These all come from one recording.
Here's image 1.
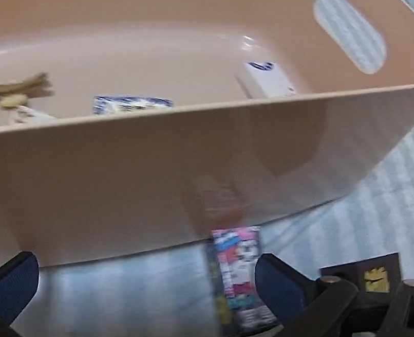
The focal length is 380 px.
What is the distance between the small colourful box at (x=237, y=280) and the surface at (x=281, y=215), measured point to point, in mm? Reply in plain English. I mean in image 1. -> About 59 millimetres, straight-line.
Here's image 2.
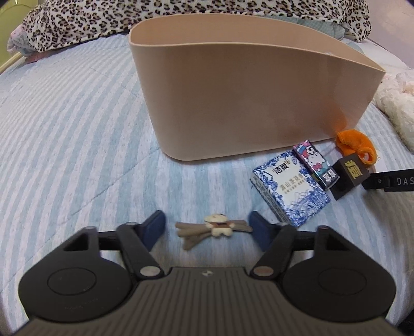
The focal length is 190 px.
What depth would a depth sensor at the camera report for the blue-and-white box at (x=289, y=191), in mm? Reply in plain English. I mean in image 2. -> Around 146 millimetres.
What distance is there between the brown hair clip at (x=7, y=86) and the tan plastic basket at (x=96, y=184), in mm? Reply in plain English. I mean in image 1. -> It comes to 157 millimetres.
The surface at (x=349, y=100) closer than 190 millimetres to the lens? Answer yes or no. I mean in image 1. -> Yes
